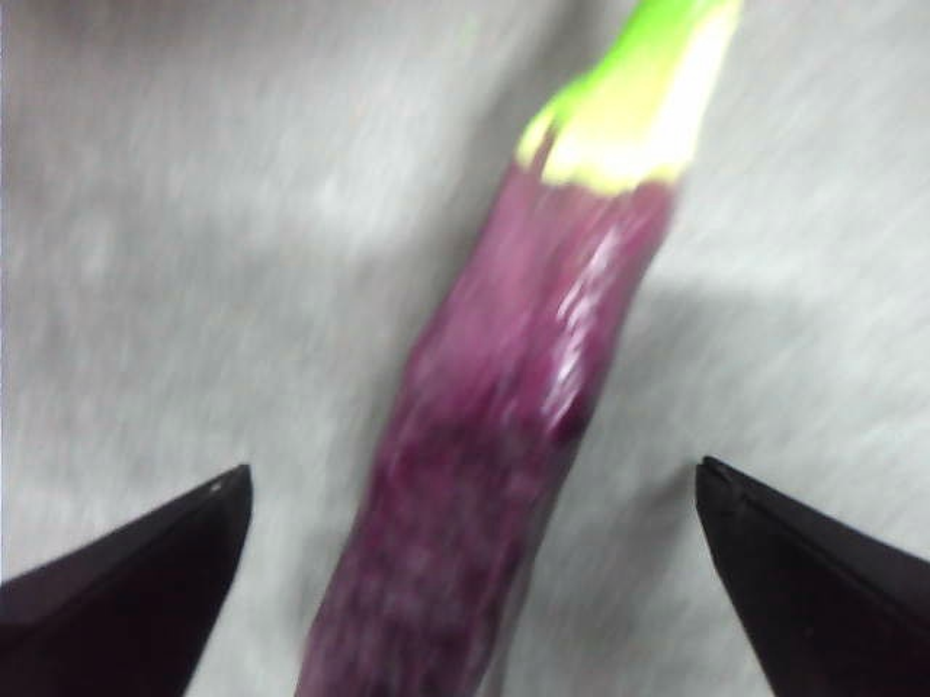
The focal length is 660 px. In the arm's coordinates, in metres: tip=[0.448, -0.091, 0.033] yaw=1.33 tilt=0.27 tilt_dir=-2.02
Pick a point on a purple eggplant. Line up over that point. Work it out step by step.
Purple eggplant: pixel (509, 363)
Going straight down, the gripper lands at: (475, 482)
Error right in the image ~ 0.009 m
Error up in the image ~ 0.028 m
Image right, in the arm's axes = (cos(yaw), sin(yaw)) = (cos(1.33), sin(1.33)) = (0.238, 0.971)
Image up, in the arm's axes = (-sin(yaw), cos(yaw)) = (-0.971, 0.238)
Move = error right * image right + error up * image up = 0.009 * (0.238, 0.971) + 0.028 * (-0.971, 0.238) = (-0.025, 0.015) m
Target = tip + move = (0.448, -0.091) + (-0.025, 0.015) = (0.423, -0.076) m
Distance to move = sqrt((-0.025)**2 + 0.015**2) = 0.029 m
Already lined up (within 0.02 m)? 0.029 >= 0.02, so no
